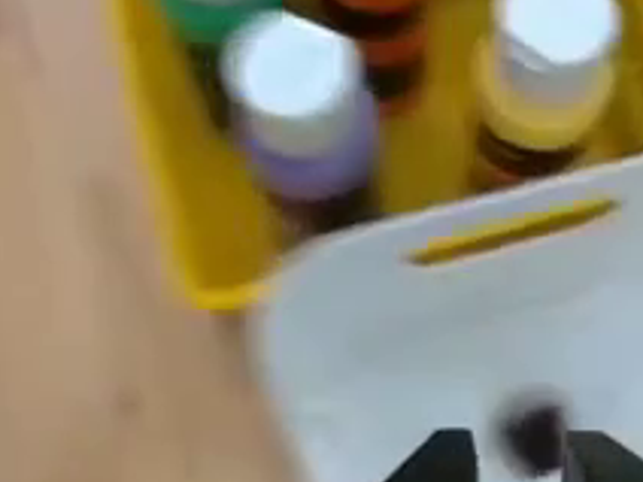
1. Which object lies further away from the lens, the spot at (329, 137) or the spot at (495, 456)?
The spot at (495, 456)
2. Which object lies further away from the lens, the spot at (219, 140) or the spot at (168, 225)?
The spot at (219, 140)
3. What's the z-distance of the spot at (186, 143) from the camera (m)?
0.296 metres
4. What's the distance to the spot at (468, 365) from the camera position (m)?
0.295 metres
5. Compute the depth of the spot at (171, 46) in camera coordinates. Give it in m.
0.295 metres
